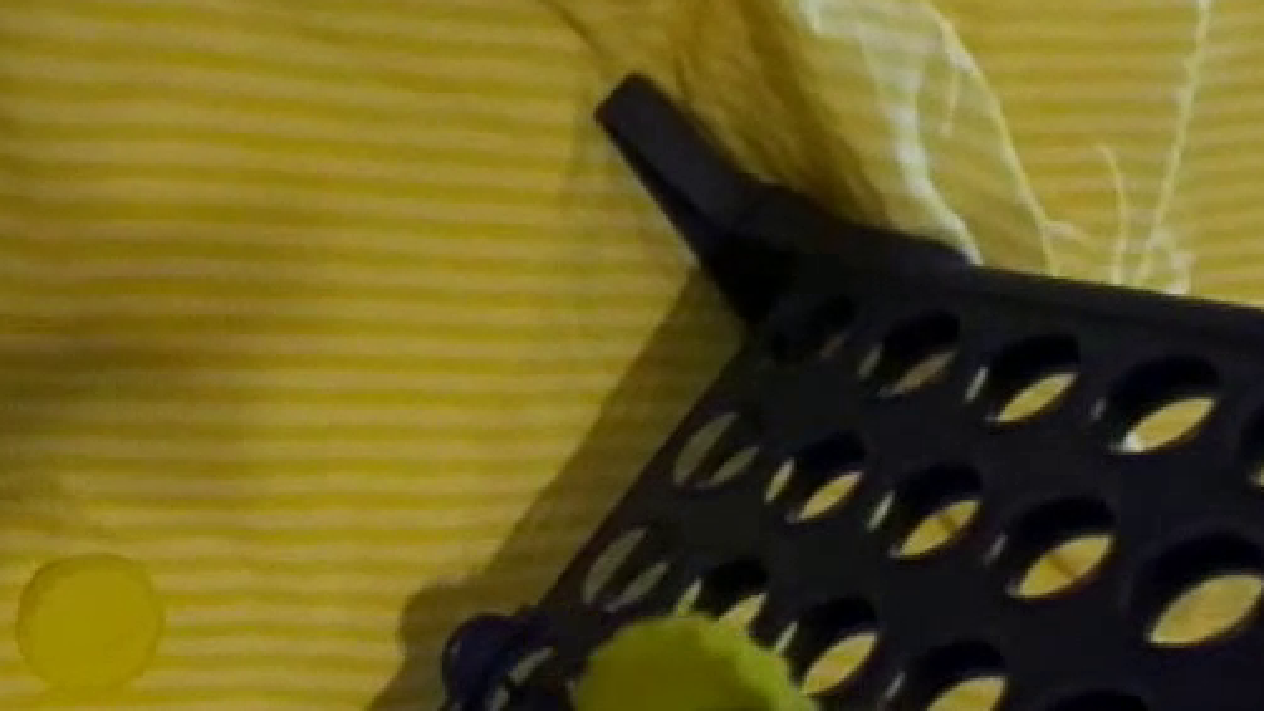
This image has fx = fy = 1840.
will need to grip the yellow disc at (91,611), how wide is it 3.2 centimeters
